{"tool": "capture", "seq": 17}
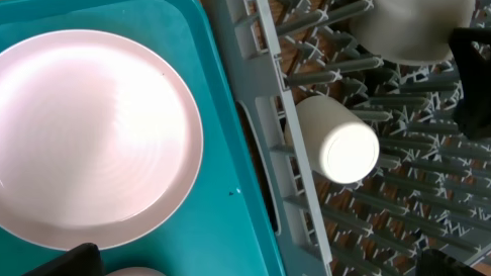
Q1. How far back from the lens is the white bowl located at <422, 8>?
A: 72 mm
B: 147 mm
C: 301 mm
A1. C

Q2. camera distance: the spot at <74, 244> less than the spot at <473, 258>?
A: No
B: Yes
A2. B

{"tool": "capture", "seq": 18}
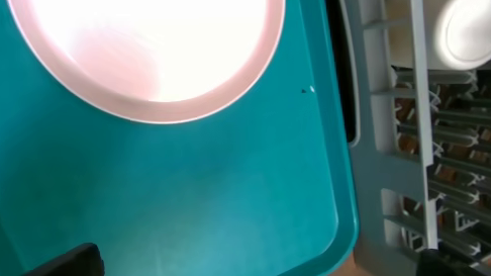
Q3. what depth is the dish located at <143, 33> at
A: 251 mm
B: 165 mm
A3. A

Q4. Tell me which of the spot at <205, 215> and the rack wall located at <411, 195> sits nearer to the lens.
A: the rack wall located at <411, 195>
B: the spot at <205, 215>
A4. A

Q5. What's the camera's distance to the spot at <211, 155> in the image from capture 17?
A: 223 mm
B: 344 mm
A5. B

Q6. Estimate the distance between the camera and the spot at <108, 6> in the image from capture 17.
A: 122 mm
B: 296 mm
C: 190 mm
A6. B

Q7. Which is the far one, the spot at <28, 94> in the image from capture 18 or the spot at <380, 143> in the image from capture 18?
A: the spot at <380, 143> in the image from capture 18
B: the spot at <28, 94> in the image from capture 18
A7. A

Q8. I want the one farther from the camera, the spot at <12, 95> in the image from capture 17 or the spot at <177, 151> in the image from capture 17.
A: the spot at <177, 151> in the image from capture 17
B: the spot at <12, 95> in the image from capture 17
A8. A

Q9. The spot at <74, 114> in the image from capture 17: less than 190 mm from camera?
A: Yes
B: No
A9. B

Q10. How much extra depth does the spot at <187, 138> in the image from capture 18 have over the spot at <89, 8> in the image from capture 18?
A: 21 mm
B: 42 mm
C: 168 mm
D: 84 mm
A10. B

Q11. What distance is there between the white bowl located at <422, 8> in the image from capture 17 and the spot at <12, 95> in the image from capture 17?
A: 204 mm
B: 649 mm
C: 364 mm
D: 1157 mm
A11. C

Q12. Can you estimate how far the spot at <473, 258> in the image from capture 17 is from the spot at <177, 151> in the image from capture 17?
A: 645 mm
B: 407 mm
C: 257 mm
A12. B

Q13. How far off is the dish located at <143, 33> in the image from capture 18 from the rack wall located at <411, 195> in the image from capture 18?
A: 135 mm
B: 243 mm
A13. B

